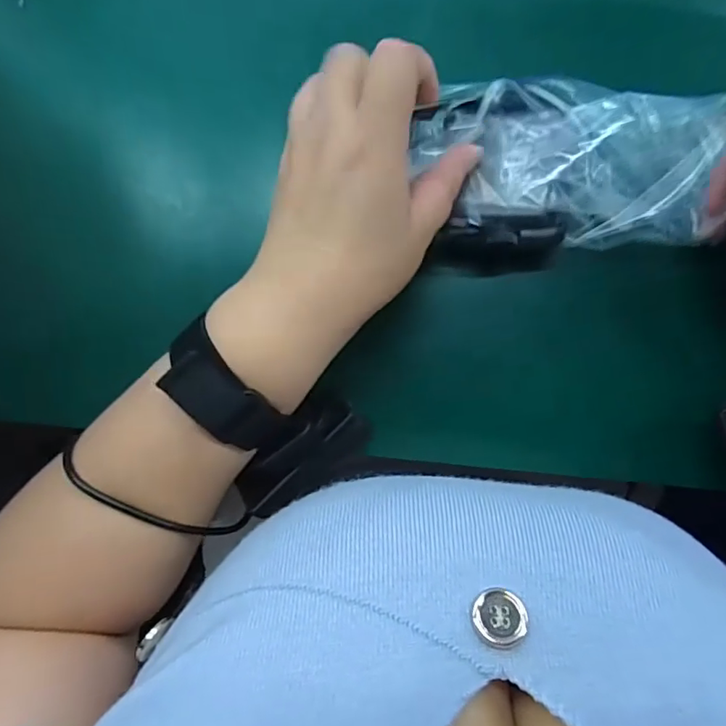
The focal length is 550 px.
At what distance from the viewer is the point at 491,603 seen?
17.0cm

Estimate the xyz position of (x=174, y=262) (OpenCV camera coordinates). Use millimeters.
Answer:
(-131, -70, 402)

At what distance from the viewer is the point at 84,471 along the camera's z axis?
24.7 cm

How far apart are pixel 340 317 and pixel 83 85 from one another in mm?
238

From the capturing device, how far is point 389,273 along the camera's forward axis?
0.25 meters

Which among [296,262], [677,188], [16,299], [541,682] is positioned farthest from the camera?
[16,299]

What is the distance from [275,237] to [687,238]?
214 millimetres

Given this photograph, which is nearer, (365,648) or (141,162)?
(365,648)

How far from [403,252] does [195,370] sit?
0.339ft

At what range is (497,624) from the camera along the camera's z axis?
16.6cm

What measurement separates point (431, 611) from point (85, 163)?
339mm

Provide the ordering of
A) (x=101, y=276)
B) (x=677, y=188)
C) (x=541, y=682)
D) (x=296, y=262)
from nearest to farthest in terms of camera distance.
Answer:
1. (x=541, y=682)
2. (x=296, y=262)
3. (x=677, y=188)
4. (x=101, y=276)

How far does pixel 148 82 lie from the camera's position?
368mm

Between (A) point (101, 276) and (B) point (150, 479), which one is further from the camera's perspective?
(A) point (101, 276)

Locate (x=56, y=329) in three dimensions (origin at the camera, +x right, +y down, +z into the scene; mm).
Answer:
(-181, -19, 345)

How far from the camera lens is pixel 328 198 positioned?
0.23 m

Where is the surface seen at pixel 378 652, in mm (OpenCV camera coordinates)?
(5, 86, 161)

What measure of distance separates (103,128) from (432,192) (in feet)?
0.76

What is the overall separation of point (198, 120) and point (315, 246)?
209mm

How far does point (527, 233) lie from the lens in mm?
280

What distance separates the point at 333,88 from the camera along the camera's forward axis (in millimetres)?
238

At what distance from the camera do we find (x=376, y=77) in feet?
0.74
